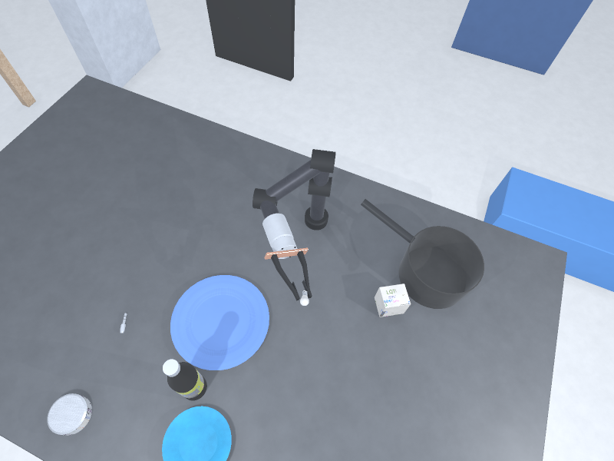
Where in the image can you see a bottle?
(185, 379)

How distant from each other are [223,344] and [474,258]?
2.320 ft

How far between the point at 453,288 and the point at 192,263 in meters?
0.742

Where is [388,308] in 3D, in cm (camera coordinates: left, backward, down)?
(-20.9, -102.6, 19.9)

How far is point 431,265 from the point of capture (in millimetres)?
1164

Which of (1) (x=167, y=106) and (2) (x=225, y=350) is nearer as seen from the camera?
(2) (x=225, y=350)

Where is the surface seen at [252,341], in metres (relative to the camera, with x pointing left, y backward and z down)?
(0.138, -1.024, 0.283)

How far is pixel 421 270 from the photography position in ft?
3.789

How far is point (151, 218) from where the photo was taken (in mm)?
1210

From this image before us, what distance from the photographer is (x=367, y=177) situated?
2421 mm

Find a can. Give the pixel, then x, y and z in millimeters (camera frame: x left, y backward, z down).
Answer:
(69, 414), at (534, -902, 414)

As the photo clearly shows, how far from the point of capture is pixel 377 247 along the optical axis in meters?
1.191

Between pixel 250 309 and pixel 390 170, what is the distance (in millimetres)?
1639

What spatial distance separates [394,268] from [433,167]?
150.7cm

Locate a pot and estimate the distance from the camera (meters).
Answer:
(436, 263), 1.168 meters

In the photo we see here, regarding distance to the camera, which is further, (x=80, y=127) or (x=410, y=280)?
(x=80, y=127)

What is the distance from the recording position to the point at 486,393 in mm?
995

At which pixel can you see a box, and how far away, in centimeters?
[392, 300], 102.9 centimeters

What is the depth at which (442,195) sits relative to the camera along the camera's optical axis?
2.374 meters

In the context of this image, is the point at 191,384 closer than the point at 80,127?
Yes

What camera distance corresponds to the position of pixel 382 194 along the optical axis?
129.1cm
